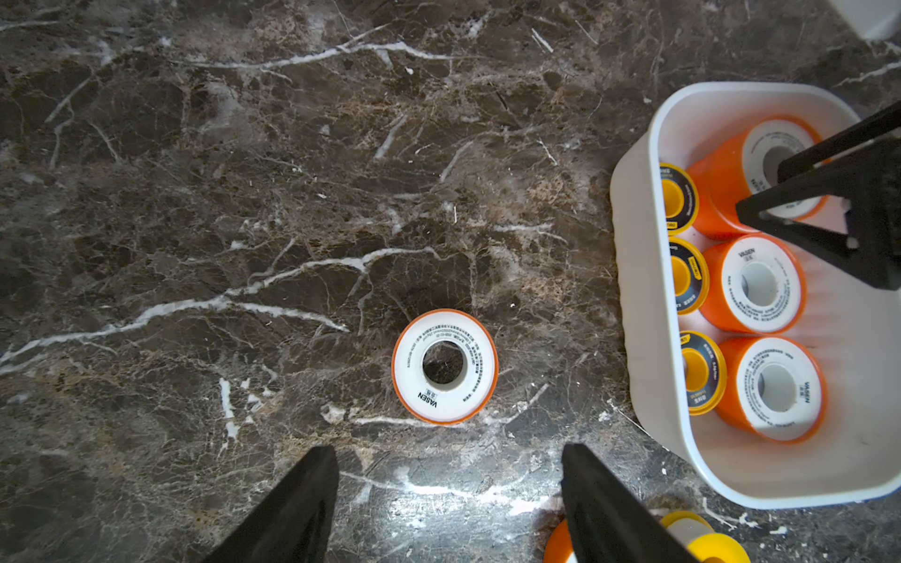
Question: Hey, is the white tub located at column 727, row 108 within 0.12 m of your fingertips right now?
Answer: no

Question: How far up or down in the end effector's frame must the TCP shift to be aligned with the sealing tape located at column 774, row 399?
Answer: 0.090 m down

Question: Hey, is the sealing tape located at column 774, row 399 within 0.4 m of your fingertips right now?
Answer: yes

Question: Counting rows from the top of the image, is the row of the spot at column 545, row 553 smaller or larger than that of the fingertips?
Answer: larger

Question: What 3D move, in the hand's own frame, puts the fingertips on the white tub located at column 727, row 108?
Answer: 0.196 m right, 0.089 m up, 0.184 m forward

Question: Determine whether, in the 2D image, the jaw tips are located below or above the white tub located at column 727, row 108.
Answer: below

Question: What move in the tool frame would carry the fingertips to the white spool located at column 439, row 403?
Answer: 0.005 m left, 0.075 m down, 0.091 m forward

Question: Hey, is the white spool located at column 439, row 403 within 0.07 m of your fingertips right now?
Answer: no

